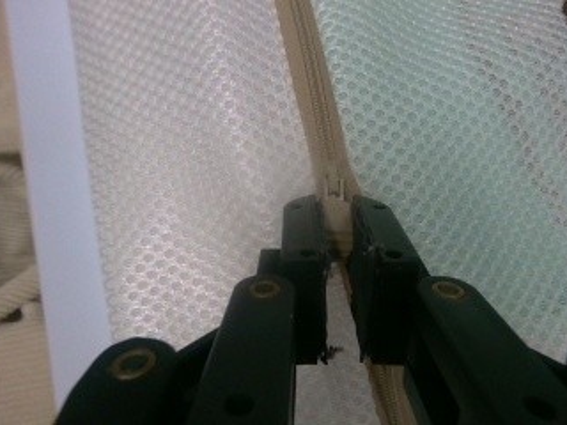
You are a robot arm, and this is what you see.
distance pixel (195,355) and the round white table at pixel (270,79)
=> I don't see a round white table.
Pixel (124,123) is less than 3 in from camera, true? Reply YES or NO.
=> NO
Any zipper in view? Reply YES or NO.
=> YES
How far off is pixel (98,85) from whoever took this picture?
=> 5.5 in
